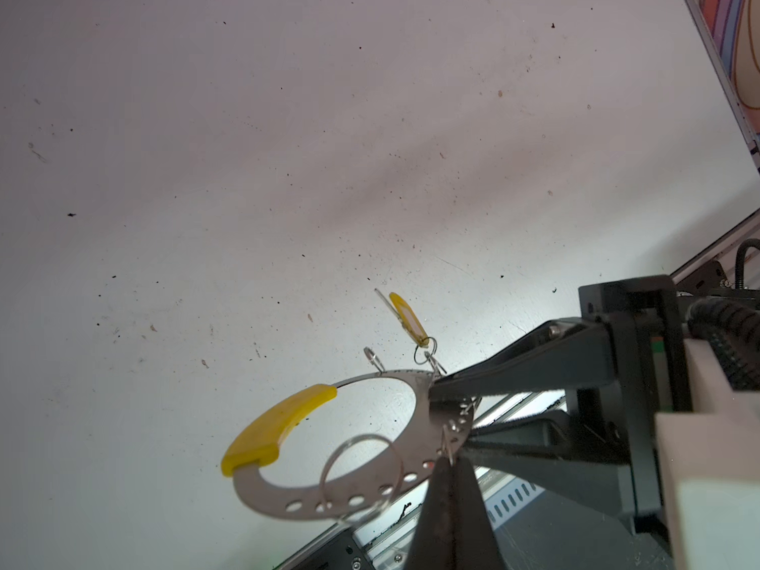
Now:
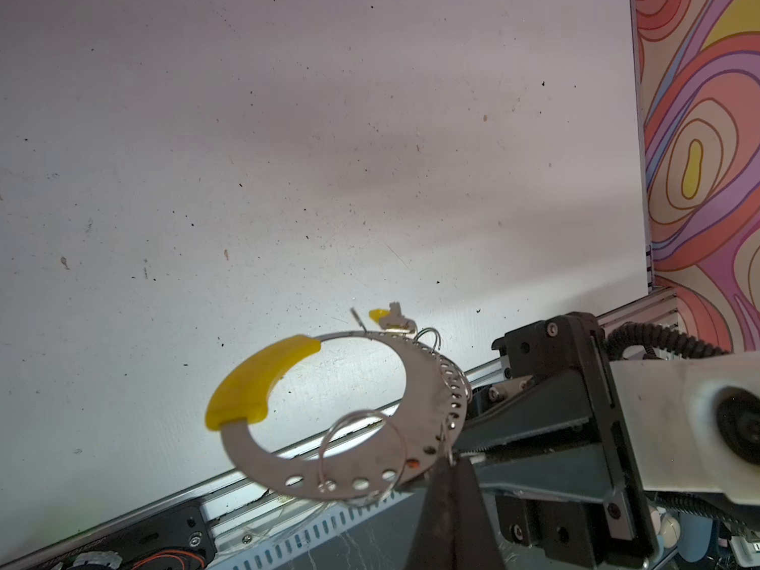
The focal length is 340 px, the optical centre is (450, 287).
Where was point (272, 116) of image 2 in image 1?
[309, 187]
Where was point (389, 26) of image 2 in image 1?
[380, 56]
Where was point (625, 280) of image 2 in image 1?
[733, 193]
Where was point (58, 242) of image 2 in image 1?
[197, 349]
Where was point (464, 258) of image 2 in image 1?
[522, 243]
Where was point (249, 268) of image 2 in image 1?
[330, 322]
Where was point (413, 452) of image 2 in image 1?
moved
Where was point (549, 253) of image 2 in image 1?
[618, 201]
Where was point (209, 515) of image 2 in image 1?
[362, 541]
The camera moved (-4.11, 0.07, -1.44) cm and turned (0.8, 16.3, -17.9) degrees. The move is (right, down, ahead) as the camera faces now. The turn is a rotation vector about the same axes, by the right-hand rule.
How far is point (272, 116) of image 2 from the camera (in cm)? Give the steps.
In image 1: (309, 187)
Lens distortion: small, but non-square pixels can throw off triangulation
Estimated depth ≈ 36.2 cm
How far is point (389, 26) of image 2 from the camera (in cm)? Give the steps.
In image 1: (380, 56)
Lens distortion: small, but non-square pixels can throw off triangulation
Estimated depth ≈ 40.5 cm
